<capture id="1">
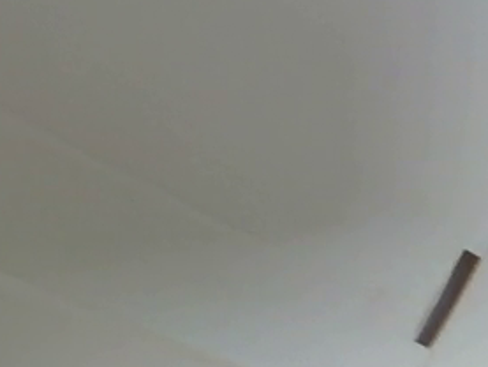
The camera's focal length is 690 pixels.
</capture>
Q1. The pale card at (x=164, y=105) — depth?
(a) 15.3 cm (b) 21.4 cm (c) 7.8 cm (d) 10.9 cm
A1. d

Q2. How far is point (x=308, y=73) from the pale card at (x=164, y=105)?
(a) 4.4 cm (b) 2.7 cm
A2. b

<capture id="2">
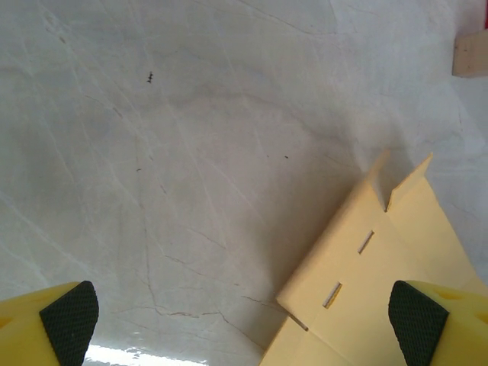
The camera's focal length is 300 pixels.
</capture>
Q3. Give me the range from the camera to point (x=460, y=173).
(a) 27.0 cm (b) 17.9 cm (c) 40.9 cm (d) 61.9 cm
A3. a

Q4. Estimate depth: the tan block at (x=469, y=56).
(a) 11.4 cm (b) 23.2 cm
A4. b

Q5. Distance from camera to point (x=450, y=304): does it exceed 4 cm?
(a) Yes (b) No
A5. a

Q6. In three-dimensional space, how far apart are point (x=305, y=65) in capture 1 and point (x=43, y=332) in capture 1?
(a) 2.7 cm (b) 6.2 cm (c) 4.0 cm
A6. b

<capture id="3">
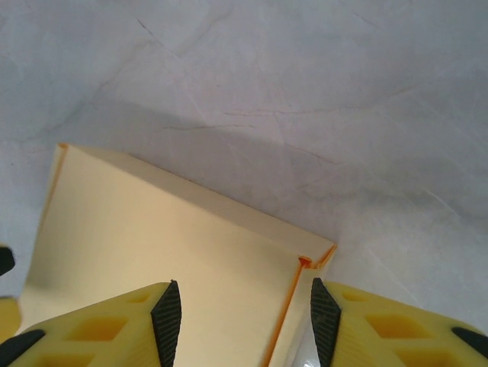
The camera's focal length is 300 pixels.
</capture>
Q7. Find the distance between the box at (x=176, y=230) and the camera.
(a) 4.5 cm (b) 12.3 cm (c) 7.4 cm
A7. b

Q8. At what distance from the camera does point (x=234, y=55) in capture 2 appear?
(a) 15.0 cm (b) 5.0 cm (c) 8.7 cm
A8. a

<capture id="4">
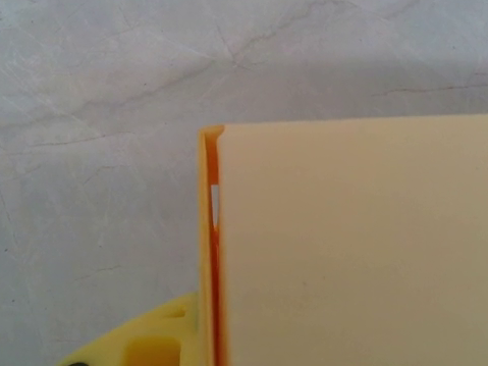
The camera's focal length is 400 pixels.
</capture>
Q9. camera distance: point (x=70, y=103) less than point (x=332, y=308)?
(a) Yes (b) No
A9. b

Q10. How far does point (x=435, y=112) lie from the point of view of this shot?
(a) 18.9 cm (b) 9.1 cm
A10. a

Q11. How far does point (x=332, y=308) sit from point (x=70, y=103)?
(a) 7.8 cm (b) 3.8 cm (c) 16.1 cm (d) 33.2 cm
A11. c

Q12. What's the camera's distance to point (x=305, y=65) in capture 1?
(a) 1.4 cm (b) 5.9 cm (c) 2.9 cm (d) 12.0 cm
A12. d

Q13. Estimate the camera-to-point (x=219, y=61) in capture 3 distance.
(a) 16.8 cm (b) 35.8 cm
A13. a

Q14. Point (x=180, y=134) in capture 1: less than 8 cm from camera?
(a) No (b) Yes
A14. a

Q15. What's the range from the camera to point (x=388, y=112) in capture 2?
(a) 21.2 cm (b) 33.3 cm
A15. a

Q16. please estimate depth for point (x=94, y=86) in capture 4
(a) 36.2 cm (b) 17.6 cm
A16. b

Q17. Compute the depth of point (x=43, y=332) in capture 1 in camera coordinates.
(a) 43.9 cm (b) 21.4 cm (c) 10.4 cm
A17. c

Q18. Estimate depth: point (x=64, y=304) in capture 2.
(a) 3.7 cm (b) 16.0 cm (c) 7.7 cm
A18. c

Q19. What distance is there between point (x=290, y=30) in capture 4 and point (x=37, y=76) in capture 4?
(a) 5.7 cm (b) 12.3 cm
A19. b

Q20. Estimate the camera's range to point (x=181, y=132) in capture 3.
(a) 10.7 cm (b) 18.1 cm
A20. b

